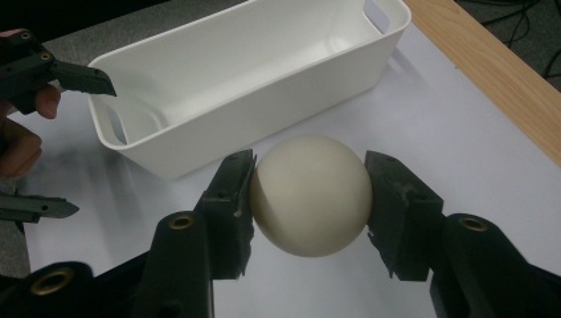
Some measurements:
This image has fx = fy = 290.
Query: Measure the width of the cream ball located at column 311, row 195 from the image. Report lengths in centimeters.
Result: 3.7 centimeters
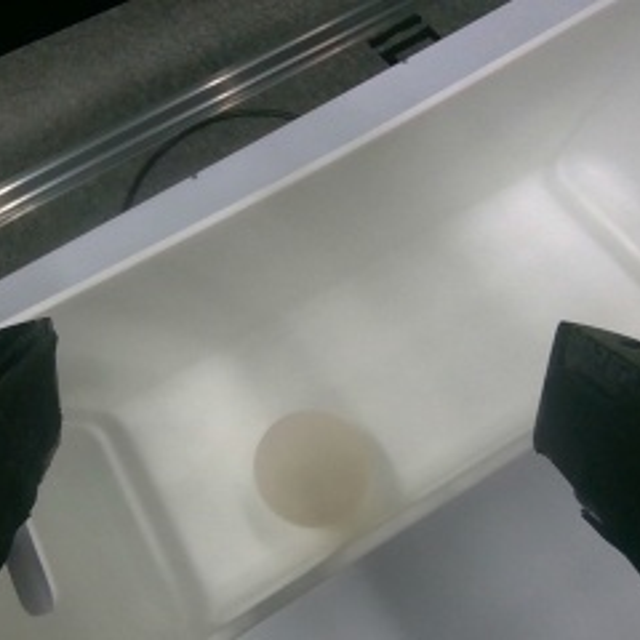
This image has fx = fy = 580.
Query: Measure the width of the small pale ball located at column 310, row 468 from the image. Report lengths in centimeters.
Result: 4.5 centimeters
